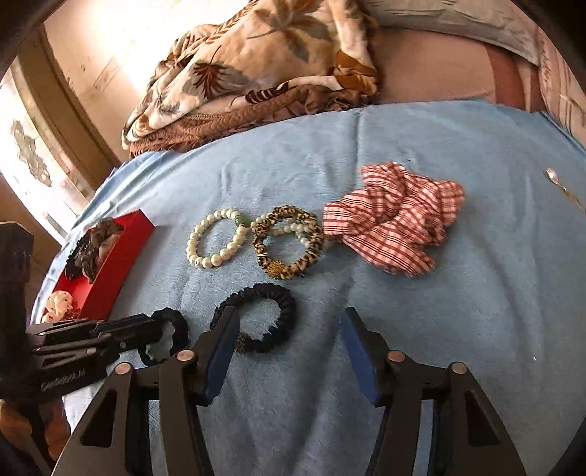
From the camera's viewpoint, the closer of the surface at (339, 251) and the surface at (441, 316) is the surface at (441, 316).
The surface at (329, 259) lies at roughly 14.8 centimeters from the camera.
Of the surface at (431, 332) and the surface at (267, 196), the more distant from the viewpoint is the surface at (267, 196).
